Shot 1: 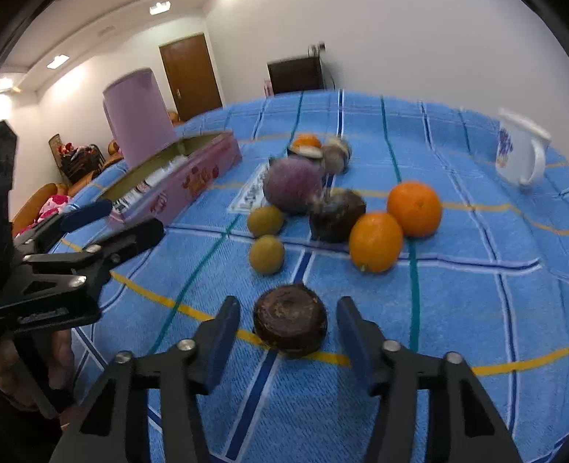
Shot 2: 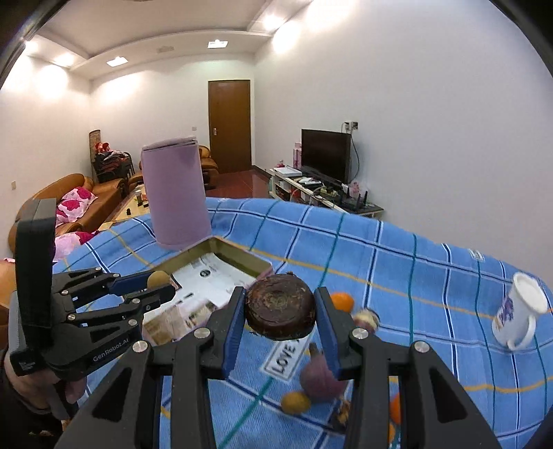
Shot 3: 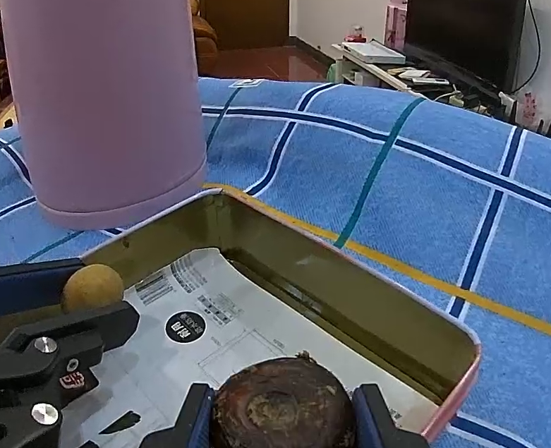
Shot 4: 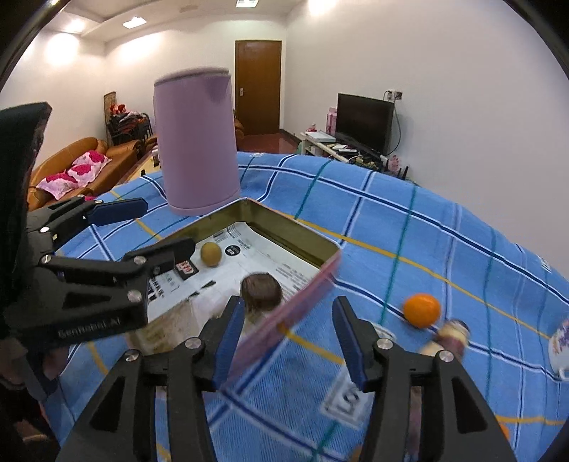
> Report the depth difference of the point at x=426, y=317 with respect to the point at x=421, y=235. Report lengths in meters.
-0.094
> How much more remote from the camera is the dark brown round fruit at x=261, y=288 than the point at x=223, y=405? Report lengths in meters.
0.059
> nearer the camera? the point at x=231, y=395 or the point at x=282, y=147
point at x=231, y=395
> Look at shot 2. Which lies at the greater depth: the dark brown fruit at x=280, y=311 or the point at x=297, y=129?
point at x=297, y=129
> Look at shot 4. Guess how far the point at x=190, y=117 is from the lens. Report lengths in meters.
0.237
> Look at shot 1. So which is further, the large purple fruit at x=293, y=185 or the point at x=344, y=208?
large purple fruit at x=293, y=185
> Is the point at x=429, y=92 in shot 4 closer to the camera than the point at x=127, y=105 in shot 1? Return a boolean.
false
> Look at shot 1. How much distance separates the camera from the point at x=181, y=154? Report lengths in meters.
0.379
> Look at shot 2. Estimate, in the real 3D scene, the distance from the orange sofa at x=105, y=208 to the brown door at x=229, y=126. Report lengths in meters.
2.884
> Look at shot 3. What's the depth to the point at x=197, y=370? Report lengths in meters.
0.180
